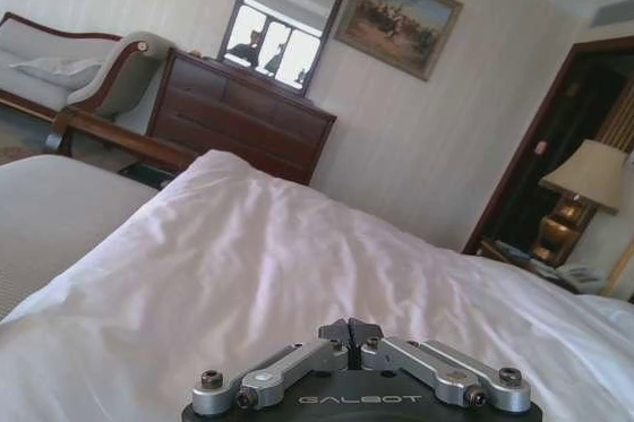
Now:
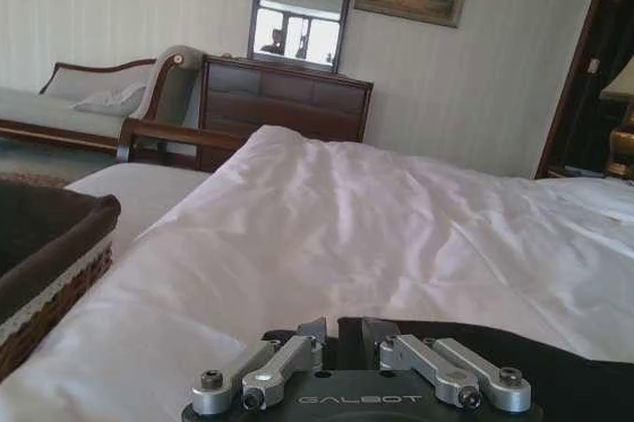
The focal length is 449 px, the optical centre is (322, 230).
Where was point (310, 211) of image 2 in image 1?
[226, 289]
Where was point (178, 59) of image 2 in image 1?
[142, 46]
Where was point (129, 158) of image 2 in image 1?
[59, 148]
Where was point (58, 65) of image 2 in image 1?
[8, 15]
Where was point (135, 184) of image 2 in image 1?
[55, 187]
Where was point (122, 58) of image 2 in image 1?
[83, 26]
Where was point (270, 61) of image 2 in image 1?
[239, 69]
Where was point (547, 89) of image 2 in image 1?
[496, 159]
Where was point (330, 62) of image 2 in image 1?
[299, 84]
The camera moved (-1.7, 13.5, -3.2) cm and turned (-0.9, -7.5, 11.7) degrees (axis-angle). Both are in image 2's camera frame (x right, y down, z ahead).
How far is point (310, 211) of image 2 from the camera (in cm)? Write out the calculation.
In image 1: (226, 289)
Lens distortion: small
Without the rotation = (226, 289) rotated by (0.9, 7.5, -11.7) degrees = (299, 293)
Disparity in y = 293 - 211 = 82 px
Pixels from centre = 293 - 230 = 63 px
Depth = (focal length * move down - pixels from centre * move ahead) / disparity = (449 * 13.5 - 63 * (-3.2)) / 82 = (6061.5 - (-201.6)) / 82 = 6263.1 / 82 = 76.4 cm
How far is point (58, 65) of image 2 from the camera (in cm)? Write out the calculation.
In image 1: (8, 15)
Lens distortion: small
Without the rotation = (8, 15) rotated by (0.9, 7.5, -11.7) degrees = (53, 82)
Disparity in y = 82 - 65 = 17 px
Pixels from centre = 82 - 230 = -148 px
Depth = (focal length * move down - pixels from centre * move ahead) / disparity = (449 * 13.5 - (-148) * (-3.2)) / 17 = (6061.5 - 473.6) / 17 = 5587.9 / 17 = 328.7 cm
